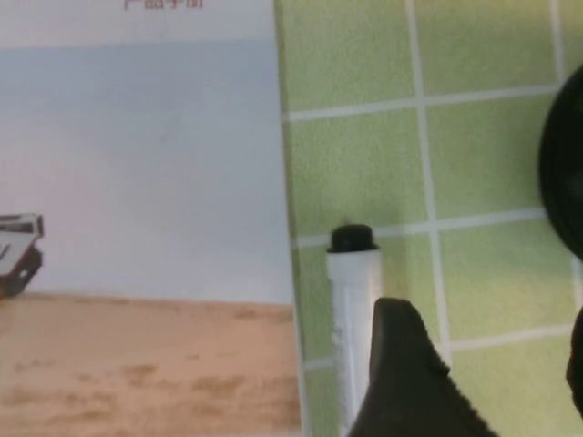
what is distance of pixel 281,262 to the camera The camera is 17.4 centimeters from pixel 281,262.
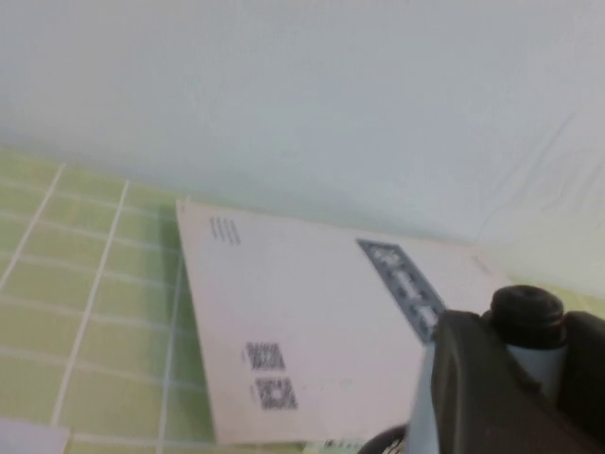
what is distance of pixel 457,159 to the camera The camera is 49.0 centimeters from pixel 457,159.
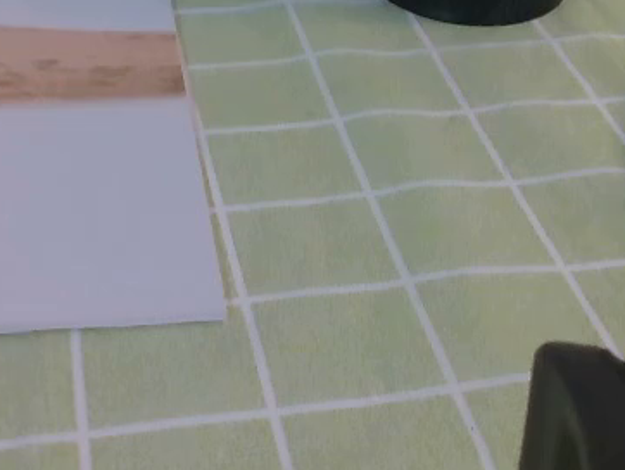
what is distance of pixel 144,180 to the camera The camera is 32.7 centimeters from pixel 144,180.
